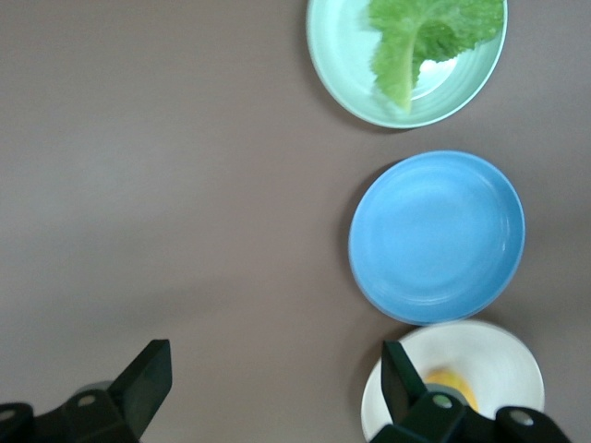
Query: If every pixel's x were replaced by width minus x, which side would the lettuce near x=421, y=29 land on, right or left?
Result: left
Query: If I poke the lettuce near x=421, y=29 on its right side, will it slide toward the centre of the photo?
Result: yes
